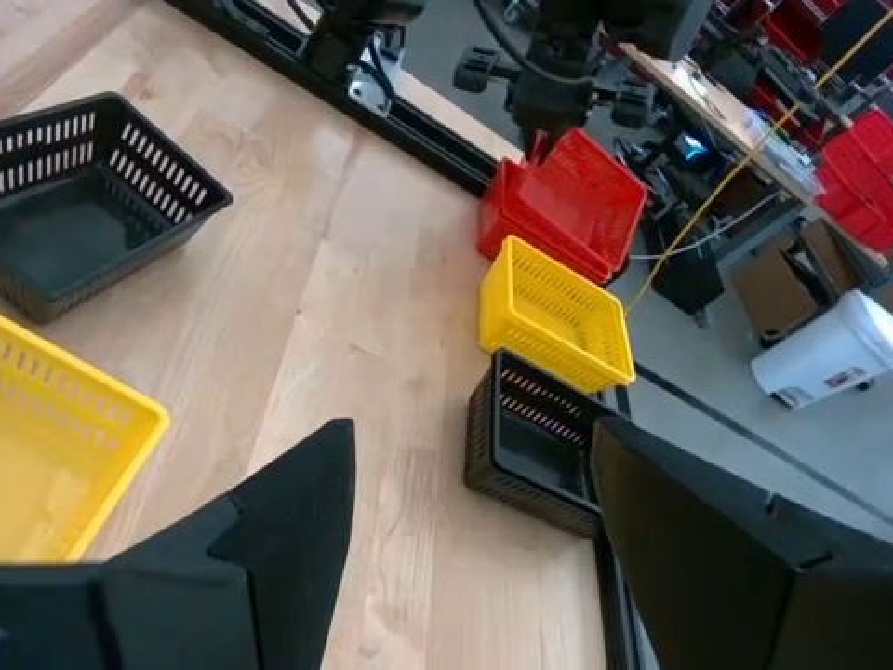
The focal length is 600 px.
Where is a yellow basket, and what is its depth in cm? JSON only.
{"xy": [531, 291], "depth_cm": 62.6}
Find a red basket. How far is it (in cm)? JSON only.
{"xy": [564, 203], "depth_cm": 72.4}
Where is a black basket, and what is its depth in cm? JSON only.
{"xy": [60, 194], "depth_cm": 39.8}
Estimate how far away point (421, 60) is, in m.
2.881
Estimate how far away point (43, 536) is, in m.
0.288
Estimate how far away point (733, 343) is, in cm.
316.4
